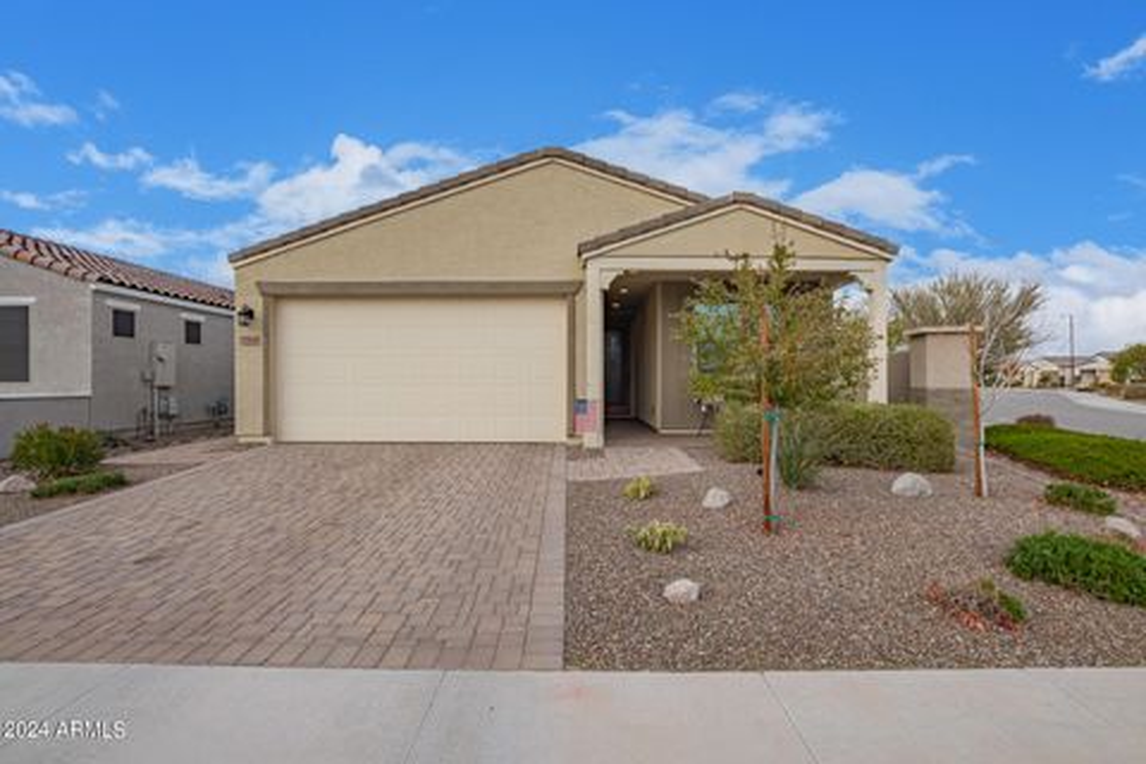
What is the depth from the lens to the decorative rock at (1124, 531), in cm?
559.6
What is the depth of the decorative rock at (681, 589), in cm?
397.3
